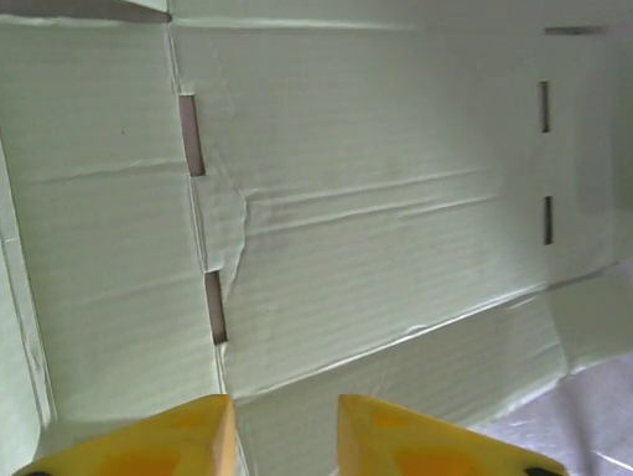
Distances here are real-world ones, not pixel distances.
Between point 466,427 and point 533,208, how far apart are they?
9.0cm

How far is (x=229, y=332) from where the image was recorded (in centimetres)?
13.3

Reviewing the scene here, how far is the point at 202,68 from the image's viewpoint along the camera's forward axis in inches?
4.76

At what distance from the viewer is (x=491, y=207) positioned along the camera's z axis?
0.613ft

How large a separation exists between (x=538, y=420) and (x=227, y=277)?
167mm

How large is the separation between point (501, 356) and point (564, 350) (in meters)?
0.043

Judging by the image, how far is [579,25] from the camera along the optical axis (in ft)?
0.671

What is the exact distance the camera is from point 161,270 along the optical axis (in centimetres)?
12.1

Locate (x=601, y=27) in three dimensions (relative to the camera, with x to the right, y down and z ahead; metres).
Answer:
(0.121, -0.089, 0.214)

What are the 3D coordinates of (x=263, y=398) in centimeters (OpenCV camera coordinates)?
(-1.6, 4.7, 14.1)

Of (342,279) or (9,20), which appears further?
(342,279)

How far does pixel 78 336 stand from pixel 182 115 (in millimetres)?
59

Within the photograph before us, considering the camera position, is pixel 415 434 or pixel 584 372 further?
pixel 584 372

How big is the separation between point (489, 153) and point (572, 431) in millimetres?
147

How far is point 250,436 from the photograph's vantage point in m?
0.140

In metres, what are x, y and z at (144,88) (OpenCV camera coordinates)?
(-0.041, -0.036, 0.114)

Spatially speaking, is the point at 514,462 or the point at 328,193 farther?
the point at 328,193

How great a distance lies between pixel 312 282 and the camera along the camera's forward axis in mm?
146

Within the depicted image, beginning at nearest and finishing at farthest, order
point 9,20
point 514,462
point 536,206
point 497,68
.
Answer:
point 514,462
point 9,20
point 497,68
point 536,206

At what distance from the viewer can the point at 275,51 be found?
5.17 inches

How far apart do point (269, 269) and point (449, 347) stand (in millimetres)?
83

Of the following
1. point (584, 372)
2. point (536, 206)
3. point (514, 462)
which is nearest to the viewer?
point (514, 462)

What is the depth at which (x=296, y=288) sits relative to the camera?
143 millimetres
